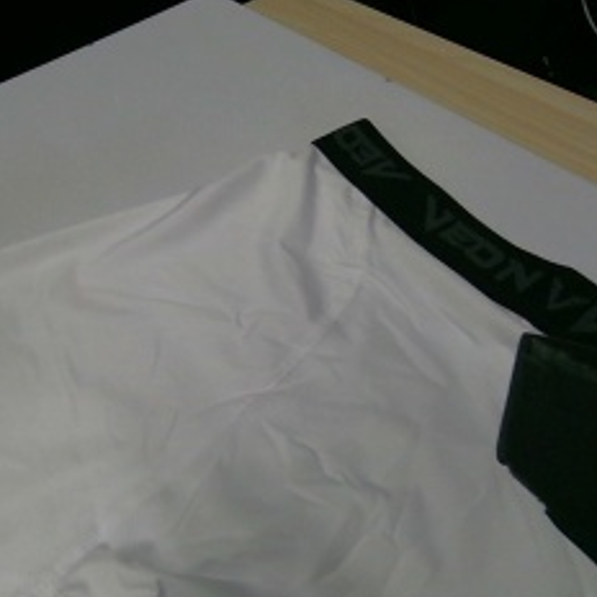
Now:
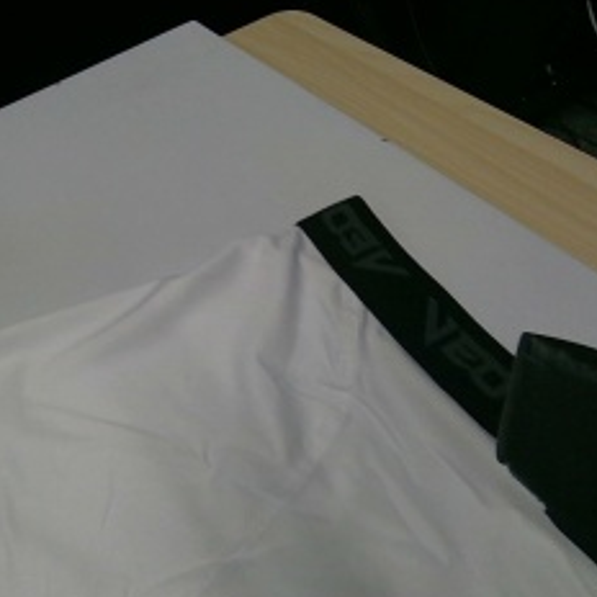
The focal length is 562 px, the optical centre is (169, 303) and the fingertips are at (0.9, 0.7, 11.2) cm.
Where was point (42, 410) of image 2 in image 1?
[93, 292]
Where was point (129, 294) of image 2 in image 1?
[166, 202]
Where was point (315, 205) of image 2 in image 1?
[328, 128]
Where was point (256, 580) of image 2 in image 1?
[285, 404]
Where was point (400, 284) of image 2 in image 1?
[403, 186]
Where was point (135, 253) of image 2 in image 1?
[168, 171]
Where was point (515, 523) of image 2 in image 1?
[503, 356]
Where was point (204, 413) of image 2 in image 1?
[235, 288]
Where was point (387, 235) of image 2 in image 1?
[391, 149]
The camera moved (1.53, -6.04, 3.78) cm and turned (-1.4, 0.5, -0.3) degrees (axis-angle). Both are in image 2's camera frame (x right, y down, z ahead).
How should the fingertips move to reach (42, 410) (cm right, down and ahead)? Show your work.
Match in image 1: (93, 292)
Lens distortion: small
Without the rotation = (93, 292) rotated by (1.4, -0.5, 0.3) degrees = (88, 278)
Parallax in y = 278 − 410 = -132 px
Pixels from centre = 278 − 303 = -25 px
Depth = (focal length × move down − pixels from centre × move ahead) / parallax = (562 × (-6.04) − (-25) × 3.78) / (-132) = (-3394.48 − (-94.5)) / (-132) = -3299.98 / (-132) = 25.0 cm
Right of the camera = (x − centre x) × depth / focal length = (42 − 169) × 25.0 / 562 = -5.6 cm
Down from the camera = (y − centre y) × depth / focal length = (410 − 303) × 25.0 / 562 = 4.8 cm
Offset = (right, down, depth) − fingertips = (-5.6, 4.8, 25.0) − (0.9, 0.7, 11.2) = (-6.5, 4.1, 13.8) cm
Between the fingers? no
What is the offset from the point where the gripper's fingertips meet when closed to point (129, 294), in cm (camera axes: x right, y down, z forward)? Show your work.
Match in image 1: (166, 202)
Lens distortion: small
Without the rotation = (166, 202) rotated by (1.4, -0.5, 0.3) degrees = (162, 188)
Parallax in y = 188 − 294 = -106 px
Pixels from centre = 188 − 303 = -115 px
Depth = (focal length × move down − pixels from centre × move ahead) / parallax = (562 × (-6.04) − (-115) × 3.78) / (-106) = (-3394.48 − (-434.7)) / (-106) = -2959.78 / (-106) = 27.9 cm
Right of the camera = (x − centre x) × depth / focal length = (129 − 169) × 27.9 / 562 = -2.0 cm
Down from the camera = (y − centre y) × depth / focal length = (294 − 303) × 27.9 / 562 = -0.4 cm
Offset = (right, down, depth) − fingertips = (-2.0, -0.4, 27.9) − (0.9, 0.7, 11.2) = (-2.9, -1.1, 16.7) cm
Between the fingers? no
